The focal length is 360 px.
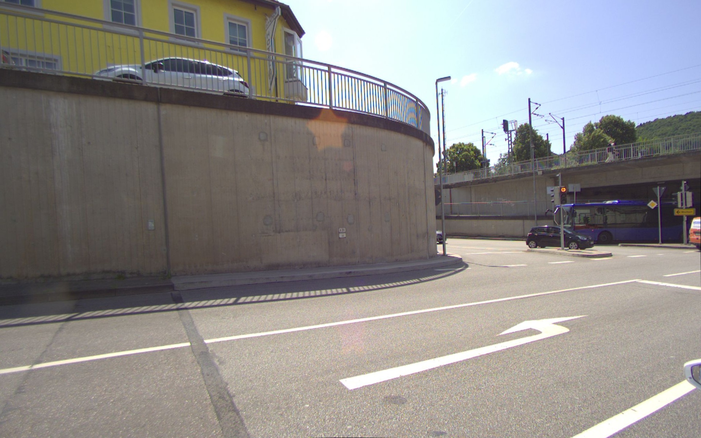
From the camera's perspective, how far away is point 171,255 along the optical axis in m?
8.39

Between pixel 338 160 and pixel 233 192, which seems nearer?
pixel 233 192

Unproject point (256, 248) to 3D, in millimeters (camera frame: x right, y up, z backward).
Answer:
(-2560, -691, -9483)

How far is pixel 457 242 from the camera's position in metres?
28.6

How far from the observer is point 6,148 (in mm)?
6941

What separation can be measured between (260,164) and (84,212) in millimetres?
3984

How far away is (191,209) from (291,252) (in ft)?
9.11

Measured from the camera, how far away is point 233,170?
916cm

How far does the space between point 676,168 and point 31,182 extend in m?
38.0

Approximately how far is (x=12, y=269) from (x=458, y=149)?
256 feet

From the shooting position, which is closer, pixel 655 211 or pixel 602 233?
pixel 655 211

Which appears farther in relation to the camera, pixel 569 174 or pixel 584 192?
pixel 584 192

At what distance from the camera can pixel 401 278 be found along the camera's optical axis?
9.29 meters

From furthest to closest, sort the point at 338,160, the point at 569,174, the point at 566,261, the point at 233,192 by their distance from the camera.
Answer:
the point at 569,174, the point at 566,261, the point at 338,160, the point at 233,192

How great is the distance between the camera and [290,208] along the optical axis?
32.7 feet

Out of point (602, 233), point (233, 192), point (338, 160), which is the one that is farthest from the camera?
point (602, 233)

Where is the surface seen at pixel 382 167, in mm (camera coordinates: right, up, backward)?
(963, 1745, -11982)

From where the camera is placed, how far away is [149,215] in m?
8.15

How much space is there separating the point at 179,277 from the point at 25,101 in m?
4.45

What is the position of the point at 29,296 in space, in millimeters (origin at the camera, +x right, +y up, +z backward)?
(-5630, -1253, -6257)

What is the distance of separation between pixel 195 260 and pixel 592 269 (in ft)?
38.6

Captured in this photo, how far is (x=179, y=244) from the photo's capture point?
8489mm

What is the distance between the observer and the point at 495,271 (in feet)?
34.9
